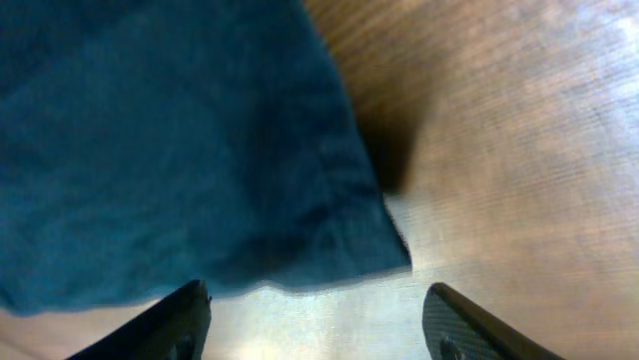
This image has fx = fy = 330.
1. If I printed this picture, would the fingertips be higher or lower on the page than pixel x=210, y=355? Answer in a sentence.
In the picture, the fingertips appear higher than pixel x=210, y=355.
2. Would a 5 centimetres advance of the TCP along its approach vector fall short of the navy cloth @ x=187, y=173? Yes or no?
no
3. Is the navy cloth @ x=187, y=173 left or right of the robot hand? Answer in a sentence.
With the gripper as reference, the navy cloth @ x=187, y=173 sits to the left.
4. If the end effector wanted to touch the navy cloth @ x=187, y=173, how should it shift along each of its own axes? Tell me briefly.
You'd move 4.4 centimetres left, 2.7 centimetres up and 2.9 centimetres forward.
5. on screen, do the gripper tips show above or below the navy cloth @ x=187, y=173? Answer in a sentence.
The gripper tips appear below the navy cloth @ x=187, y=173 in the photo.
